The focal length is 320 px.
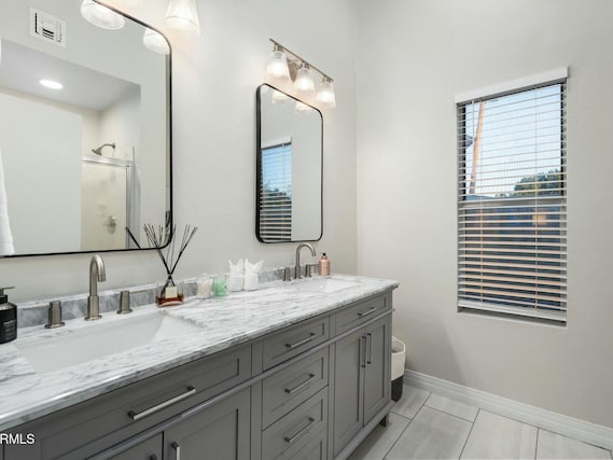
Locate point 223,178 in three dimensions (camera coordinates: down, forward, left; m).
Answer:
(-0.28, 1.72, 0.45)

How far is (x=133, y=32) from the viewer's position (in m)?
1.35

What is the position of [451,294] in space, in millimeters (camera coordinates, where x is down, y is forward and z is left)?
(469, 2351, -1055)

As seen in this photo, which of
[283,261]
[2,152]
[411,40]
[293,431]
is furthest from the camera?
[411,40]

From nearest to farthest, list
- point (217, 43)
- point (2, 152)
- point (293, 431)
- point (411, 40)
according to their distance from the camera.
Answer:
point (2, 152), point (293, 431), point (217, 43), point (411, 40)

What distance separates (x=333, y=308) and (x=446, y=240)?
4.33 ft

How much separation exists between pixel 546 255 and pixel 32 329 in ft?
8.57

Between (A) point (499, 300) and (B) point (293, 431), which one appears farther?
(A) point (499, 300)

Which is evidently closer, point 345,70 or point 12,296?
point 12,296

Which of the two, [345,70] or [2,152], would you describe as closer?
[2,152]

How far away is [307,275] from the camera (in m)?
2.23

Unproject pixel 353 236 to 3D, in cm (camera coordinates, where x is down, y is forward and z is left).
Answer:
(6, 279, -41)

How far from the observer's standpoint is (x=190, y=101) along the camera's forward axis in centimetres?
157

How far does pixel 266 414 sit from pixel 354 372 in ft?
2.18

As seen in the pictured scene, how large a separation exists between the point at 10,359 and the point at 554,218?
263cm

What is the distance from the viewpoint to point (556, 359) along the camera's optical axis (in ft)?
6.57

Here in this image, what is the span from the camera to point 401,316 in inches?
102

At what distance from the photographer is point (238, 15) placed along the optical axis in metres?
1.81

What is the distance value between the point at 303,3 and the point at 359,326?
7.27ft

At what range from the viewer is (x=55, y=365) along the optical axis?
36.8 inches

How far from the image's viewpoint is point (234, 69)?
1788mm

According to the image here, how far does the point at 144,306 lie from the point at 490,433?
2.11m

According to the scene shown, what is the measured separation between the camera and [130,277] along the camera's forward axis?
136cm
